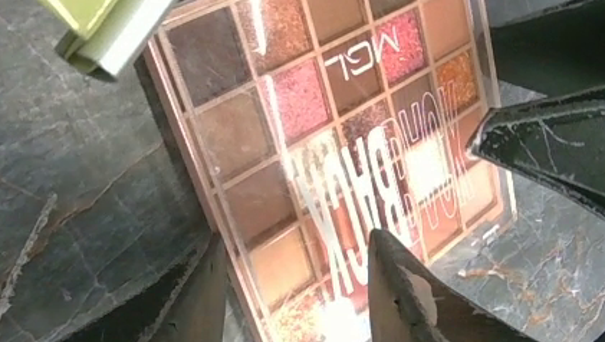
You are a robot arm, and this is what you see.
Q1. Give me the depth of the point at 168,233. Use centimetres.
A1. 14.5cm

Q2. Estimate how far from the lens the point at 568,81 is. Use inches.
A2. 7.6in

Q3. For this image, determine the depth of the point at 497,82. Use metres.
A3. 0.203m

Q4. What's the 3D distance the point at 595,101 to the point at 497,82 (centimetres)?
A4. 5.5cm

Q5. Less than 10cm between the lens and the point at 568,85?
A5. nope

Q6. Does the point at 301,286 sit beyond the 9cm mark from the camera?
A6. yep

